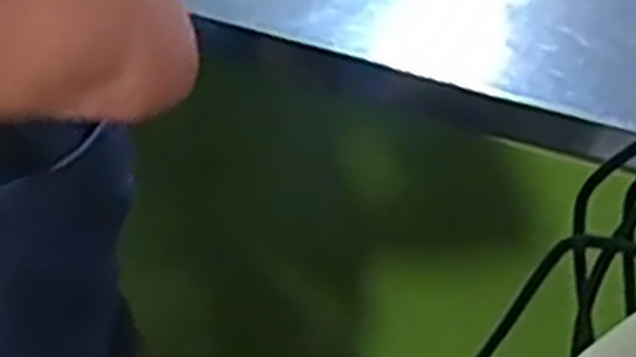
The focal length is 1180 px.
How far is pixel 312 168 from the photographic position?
106.5 cm

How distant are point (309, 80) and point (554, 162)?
211 millimetres

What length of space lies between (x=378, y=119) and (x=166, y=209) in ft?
0.996

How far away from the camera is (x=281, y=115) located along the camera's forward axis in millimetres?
1017

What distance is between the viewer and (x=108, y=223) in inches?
28.97

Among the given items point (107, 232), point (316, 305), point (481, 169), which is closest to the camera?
point (107, 232)

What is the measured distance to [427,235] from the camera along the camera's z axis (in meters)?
1.086

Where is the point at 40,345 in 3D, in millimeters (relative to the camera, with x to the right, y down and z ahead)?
(-161, 97, 708)

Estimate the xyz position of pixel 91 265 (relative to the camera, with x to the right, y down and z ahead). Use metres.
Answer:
(-0.140, 0.054, 0.746)

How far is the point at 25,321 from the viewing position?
68.5cm

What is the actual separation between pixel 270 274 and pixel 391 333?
0.137 m

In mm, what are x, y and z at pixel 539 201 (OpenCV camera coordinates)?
(189, 20, 1000)

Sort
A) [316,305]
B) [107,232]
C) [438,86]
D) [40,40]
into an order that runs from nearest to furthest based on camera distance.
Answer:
[40,40]
[107,232]
[438,86]
[316,305]

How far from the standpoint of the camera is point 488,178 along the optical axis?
995 millimetres

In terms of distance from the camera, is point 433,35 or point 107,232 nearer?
point 107,232

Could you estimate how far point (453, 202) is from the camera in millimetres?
1039

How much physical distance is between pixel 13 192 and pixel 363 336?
2.169 ft

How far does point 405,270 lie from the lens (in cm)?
113.4

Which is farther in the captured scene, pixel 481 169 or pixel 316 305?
pixel 316 305

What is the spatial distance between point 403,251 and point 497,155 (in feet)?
0.604

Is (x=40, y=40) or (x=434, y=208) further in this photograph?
(x=434, y=208)

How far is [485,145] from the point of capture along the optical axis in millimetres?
957

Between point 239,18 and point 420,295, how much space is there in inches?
13.96
